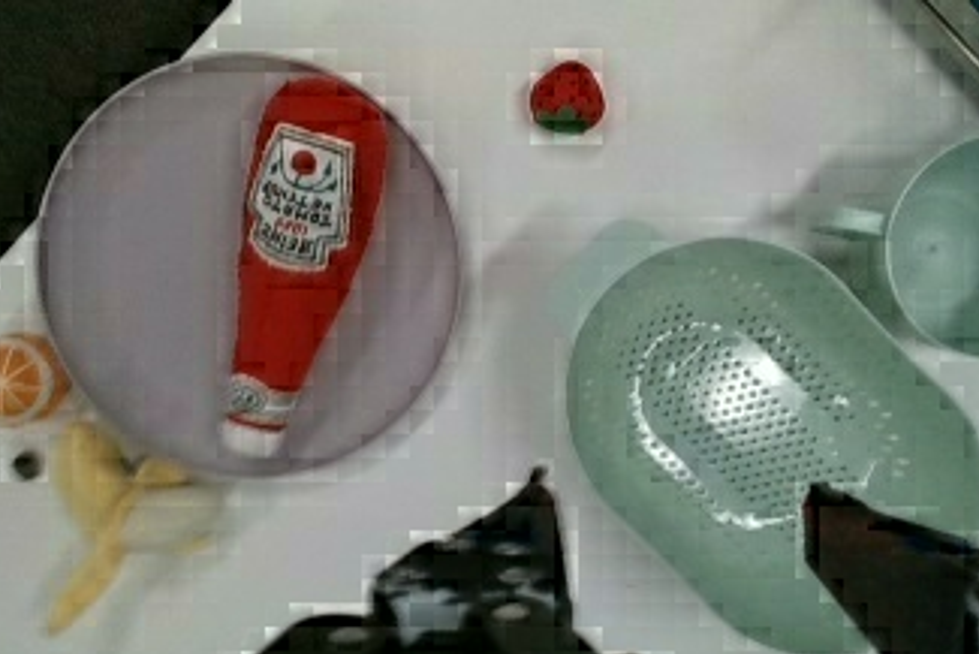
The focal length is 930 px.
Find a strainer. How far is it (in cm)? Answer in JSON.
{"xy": [760, 408], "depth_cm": 53.7}
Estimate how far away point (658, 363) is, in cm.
53.8
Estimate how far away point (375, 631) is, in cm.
10.6
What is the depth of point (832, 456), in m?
0.535
